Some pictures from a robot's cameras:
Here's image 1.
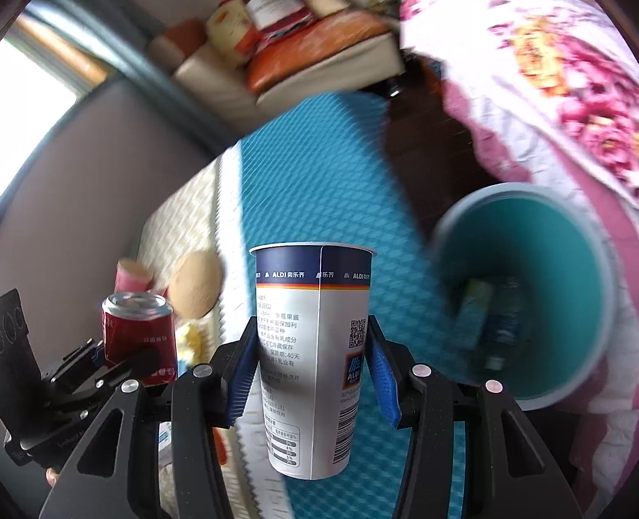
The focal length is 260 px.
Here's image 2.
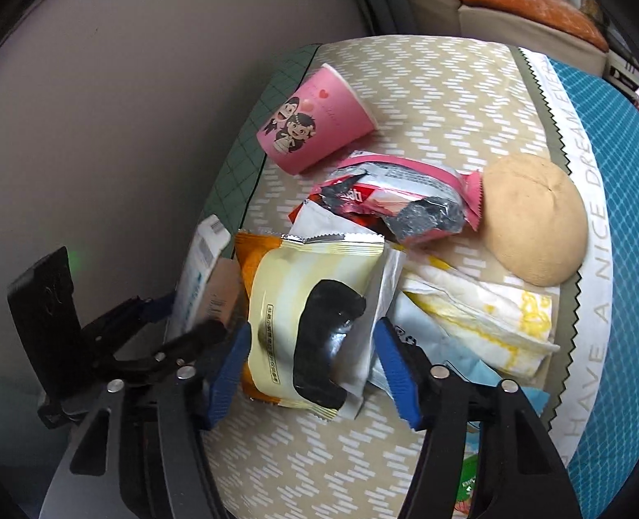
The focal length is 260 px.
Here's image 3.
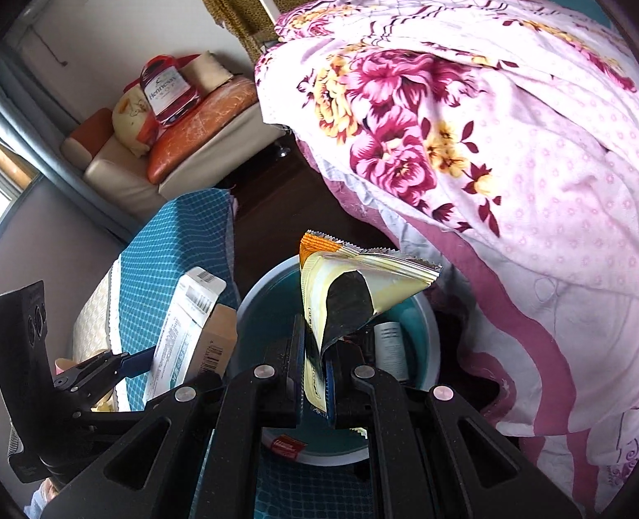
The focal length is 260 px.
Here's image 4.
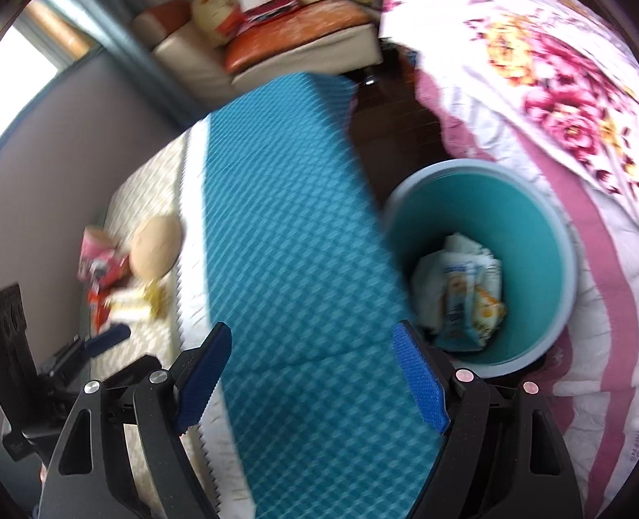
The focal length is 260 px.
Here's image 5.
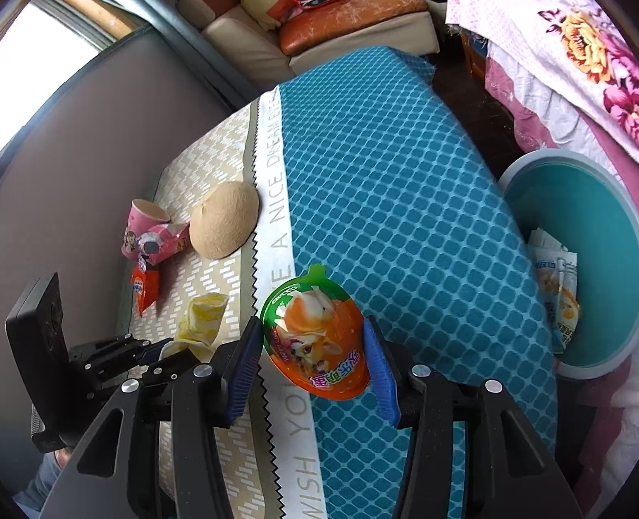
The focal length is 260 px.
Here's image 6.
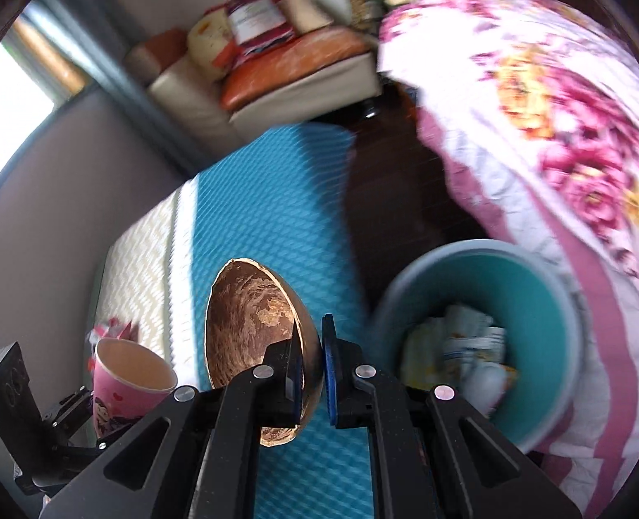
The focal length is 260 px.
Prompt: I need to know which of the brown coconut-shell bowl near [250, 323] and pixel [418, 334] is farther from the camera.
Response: Pixel [418, 334] lies farther out.

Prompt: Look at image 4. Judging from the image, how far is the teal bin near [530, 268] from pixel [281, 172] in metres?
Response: Close to 0.345 m.

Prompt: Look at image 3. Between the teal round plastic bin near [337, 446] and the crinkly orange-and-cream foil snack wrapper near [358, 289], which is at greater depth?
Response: Probably the teal round plastic bin.

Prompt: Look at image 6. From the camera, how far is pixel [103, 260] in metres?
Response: I'd estimate 0.469 m.

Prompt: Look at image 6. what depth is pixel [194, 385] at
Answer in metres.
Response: 0.223 m from the camera.

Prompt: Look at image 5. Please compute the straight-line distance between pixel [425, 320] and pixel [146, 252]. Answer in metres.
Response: Roughly 0.306 m in a straight line.

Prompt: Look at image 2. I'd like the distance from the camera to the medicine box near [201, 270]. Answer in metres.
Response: Roughly 0.154 m.

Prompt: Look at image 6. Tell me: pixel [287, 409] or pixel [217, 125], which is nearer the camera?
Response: Pixel [287, 409] is in front.

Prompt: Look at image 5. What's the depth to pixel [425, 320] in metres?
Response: 0.148 m, roughly.

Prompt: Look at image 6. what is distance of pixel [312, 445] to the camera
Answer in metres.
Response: I'd estimate 0.161 m.

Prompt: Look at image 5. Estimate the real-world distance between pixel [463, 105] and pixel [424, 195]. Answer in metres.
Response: Around 0.977 m.

